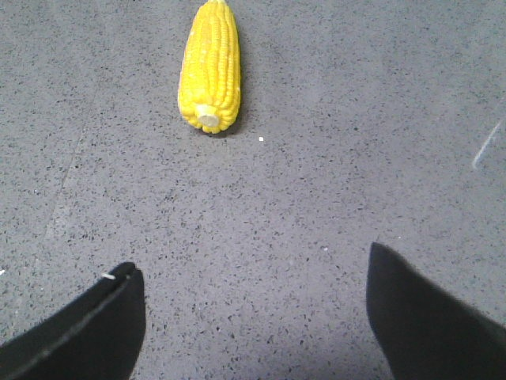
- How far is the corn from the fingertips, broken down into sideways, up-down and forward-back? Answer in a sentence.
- Expressed in the hand's own frame, the displacement to the corn is 3.7 centimetres left, 3.8 centimetres up and 21.9 centimetres forward.
